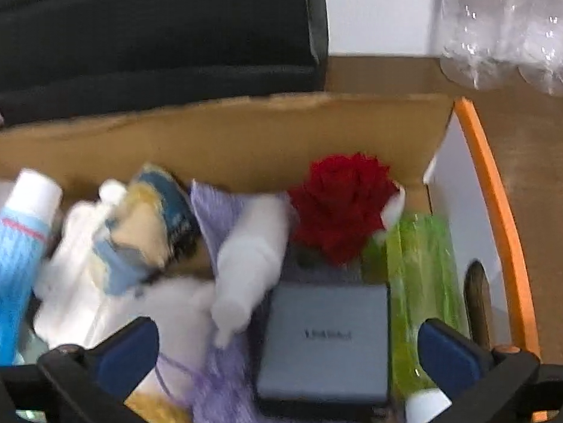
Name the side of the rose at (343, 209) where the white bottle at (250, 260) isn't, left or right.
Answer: Right
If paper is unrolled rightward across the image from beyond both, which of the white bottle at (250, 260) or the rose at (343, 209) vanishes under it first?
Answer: The white bottle
